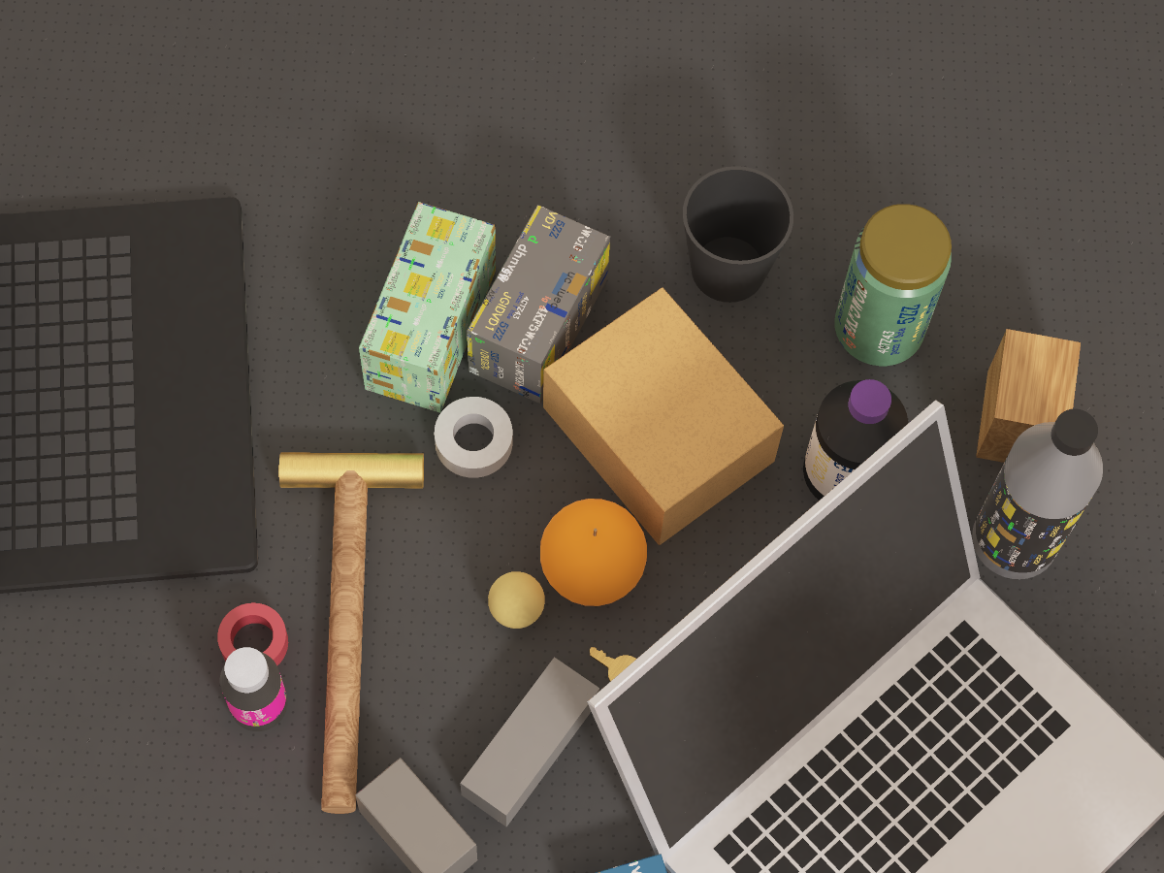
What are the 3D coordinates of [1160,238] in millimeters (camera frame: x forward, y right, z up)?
(1900, 477, 163)

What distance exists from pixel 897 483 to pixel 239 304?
558 mm

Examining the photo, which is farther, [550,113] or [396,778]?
[550,113]

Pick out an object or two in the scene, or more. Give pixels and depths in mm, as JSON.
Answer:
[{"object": "hammer", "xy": [346, 595], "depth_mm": 1733}, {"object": "block", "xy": [529, 742], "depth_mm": 1682}]

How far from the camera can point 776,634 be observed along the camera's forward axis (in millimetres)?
1622

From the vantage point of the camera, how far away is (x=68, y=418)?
1798mm

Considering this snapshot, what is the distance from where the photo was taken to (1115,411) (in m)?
1.84

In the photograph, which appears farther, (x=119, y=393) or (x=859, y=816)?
(x=119, y=393)

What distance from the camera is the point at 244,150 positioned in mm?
1911

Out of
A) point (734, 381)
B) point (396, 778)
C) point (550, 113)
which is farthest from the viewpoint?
point (550, 113)

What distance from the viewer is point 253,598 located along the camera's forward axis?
1757 mm

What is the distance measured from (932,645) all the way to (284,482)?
0.51 metres

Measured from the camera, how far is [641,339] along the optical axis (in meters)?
1.77

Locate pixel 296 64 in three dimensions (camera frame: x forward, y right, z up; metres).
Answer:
(1.945, -0.241, 0.314)

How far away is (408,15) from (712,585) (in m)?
0.57

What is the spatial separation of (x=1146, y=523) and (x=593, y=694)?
46.0 centimetres

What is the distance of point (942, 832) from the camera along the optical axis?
1.69m

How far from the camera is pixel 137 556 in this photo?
1.75 m
